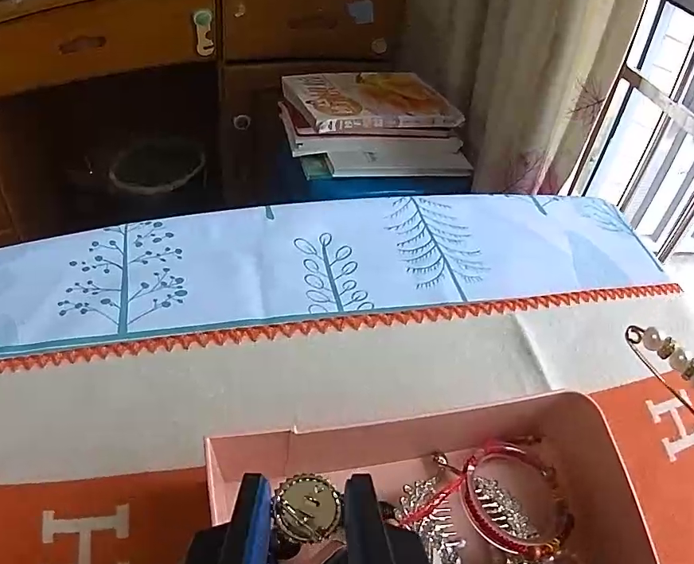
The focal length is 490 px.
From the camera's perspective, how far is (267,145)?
3.183 feet

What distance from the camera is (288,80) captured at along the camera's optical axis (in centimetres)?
75.6

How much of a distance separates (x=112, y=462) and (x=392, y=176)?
1.988 ft

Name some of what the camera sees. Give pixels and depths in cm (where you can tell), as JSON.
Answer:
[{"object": "red bangle", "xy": [508, 499]}, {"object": "pink tray", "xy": [631, 555], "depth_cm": 16.5}, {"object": "round gold brooch", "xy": [307, 507], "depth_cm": 11.6}]

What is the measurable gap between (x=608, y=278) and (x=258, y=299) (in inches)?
10.45

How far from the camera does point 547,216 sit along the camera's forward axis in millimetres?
391

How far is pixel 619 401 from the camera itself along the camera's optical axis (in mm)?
265

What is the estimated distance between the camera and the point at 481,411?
20.2 centimetres

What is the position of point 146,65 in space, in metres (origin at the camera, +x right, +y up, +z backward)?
(-0.357, 0.414, -0.792)

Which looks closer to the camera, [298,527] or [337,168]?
[298,527]

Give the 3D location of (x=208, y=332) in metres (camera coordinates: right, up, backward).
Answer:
(-0.078, -0.027, -0.266)

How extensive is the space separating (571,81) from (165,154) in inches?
37.91

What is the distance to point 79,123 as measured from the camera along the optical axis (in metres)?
1.019

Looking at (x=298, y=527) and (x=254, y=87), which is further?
(x=254, y=87)

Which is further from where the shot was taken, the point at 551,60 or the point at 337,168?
the point at 337,168

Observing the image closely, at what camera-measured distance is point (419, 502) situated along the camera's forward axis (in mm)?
194

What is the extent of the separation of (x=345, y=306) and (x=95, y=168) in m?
1.081

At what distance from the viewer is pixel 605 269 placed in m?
0.354
